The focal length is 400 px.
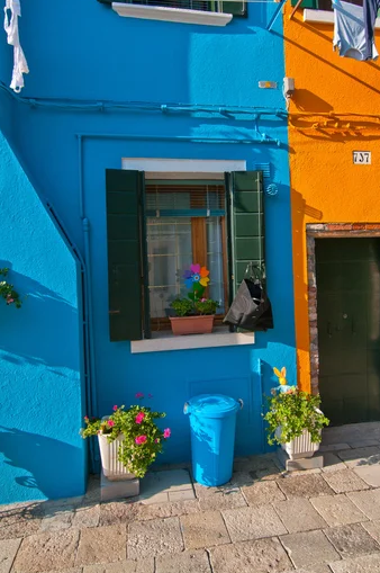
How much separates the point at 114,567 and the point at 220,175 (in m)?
3.64

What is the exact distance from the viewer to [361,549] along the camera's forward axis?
304 cm

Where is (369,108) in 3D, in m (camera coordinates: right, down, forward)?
(2.11, -2.09, 4.62)

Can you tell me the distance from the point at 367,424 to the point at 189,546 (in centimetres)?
294

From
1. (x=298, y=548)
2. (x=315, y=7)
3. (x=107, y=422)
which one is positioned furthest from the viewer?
(x=315, y=7)

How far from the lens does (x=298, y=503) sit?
360cm

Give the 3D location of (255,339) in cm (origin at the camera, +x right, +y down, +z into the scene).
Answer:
(72, 57, 443)

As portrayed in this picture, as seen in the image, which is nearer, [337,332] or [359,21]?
[359,21]

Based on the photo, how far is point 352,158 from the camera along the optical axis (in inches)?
181

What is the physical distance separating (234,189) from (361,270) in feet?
6.66

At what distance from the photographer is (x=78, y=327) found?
381 centimetres

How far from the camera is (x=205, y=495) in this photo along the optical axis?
377 centimetres

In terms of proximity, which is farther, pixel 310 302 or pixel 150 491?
pixel 310 302

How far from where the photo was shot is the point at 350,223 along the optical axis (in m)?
4.62

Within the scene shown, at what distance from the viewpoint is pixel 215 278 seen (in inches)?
185

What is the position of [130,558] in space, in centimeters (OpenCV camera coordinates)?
(-42, 196, 303)

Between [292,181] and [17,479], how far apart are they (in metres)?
4.02

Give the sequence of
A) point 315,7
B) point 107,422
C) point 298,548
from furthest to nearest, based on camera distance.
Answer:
point 315,7
point 107,422
point 298,548

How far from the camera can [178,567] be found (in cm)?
294

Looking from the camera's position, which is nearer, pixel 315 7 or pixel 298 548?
pixel 298 548

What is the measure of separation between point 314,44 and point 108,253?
3313 mm

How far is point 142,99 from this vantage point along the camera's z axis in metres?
4.17

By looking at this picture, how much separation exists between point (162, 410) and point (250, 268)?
1.74m
